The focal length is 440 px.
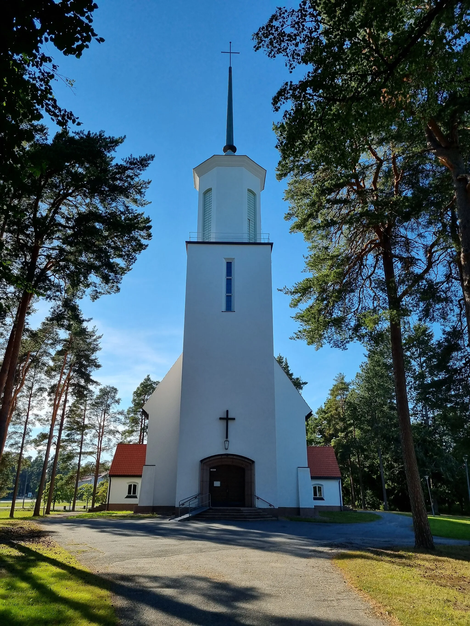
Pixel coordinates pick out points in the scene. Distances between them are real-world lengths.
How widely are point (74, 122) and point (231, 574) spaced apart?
26.5 ft

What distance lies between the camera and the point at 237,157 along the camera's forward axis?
23.8 metres

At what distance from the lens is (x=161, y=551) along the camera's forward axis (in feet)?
30.3

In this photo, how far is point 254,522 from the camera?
1672 centimetres

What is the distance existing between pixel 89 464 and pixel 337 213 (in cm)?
3607

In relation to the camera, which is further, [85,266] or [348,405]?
[348,405]

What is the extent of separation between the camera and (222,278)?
22625 millimetres

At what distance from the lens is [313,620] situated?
5070 mm

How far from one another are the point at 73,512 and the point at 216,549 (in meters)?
29.8

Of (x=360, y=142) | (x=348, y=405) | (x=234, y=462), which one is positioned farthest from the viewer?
(x=348, y=405)

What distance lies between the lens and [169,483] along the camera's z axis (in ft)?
70.7

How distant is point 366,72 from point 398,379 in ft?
25.6

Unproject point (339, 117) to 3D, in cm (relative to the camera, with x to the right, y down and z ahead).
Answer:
(160, -302, 671)

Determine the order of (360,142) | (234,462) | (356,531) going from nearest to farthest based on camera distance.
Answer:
(360,142) → (356,531) → (234,462)

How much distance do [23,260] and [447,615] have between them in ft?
43.7

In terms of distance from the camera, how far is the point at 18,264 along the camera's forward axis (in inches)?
542

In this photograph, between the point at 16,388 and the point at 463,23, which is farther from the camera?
the point at 16,388

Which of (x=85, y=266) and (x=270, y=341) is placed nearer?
(x=85, y=266)

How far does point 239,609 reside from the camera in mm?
5430

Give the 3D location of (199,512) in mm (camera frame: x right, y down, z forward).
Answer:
(-1467, 8163, 17781)

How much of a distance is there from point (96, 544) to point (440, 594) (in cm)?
735

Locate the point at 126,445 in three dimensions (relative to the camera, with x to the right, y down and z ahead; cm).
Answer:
(-781, 950, 3130)

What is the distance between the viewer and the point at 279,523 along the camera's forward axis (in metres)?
16.5
